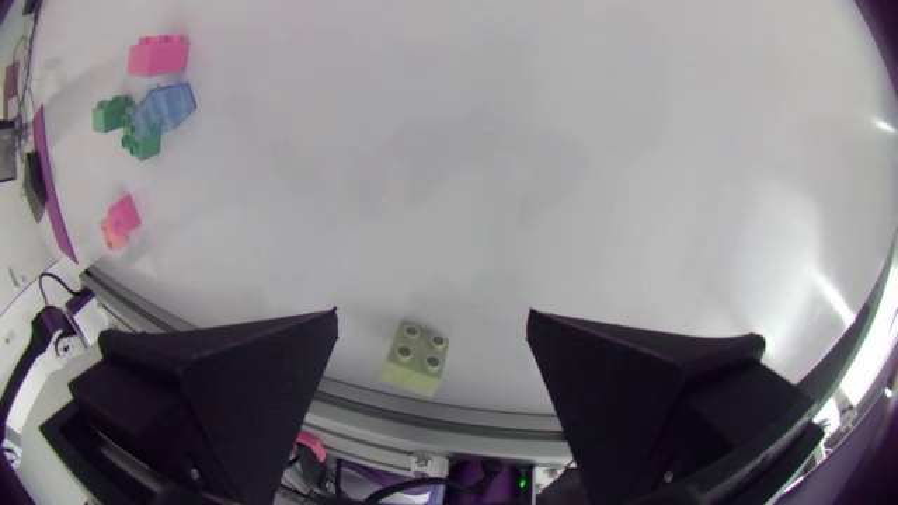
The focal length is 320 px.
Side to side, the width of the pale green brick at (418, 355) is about 0.03 meters.
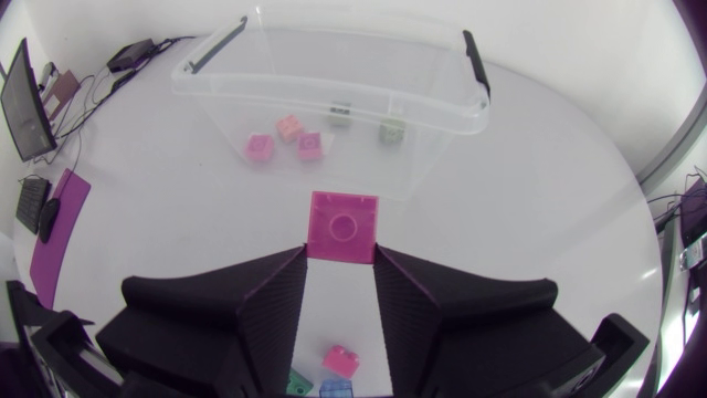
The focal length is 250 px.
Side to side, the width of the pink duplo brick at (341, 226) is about 0.03 meters.
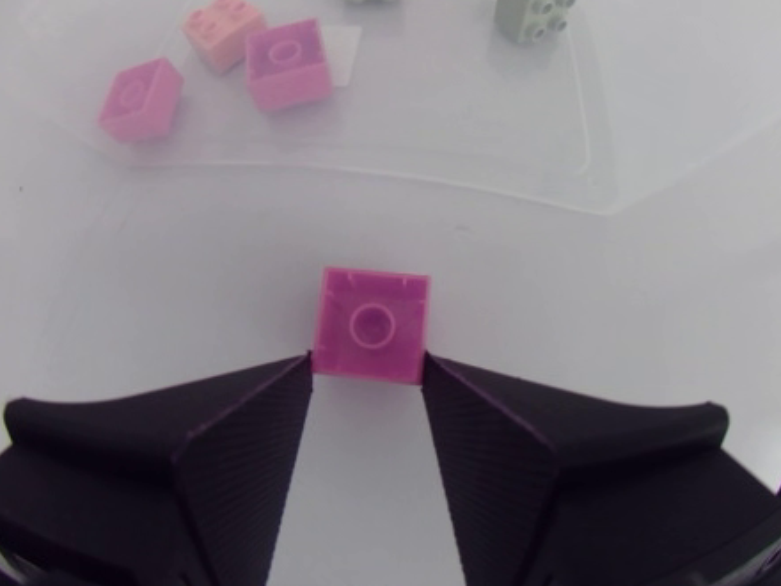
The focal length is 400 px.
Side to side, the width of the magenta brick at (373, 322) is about 0.03 meters.
